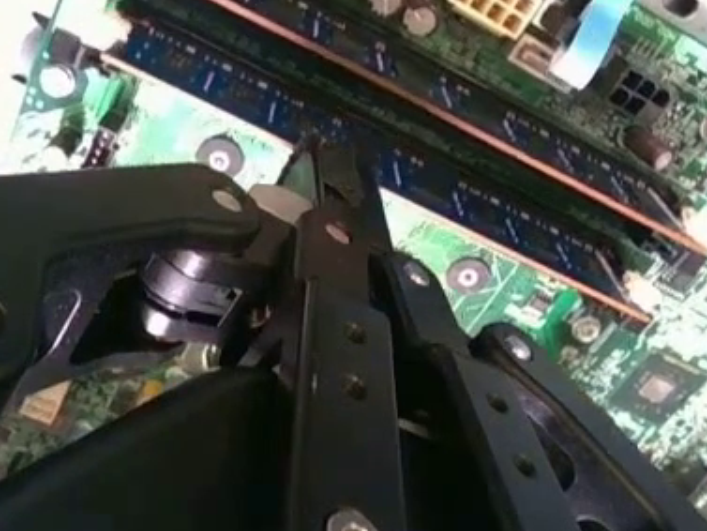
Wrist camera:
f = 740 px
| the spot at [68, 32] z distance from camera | 5.9 inches |
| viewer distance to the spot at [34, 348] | 2.8 inches |
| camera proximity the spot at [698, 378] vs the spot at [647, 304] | the spot at [647, 304] |
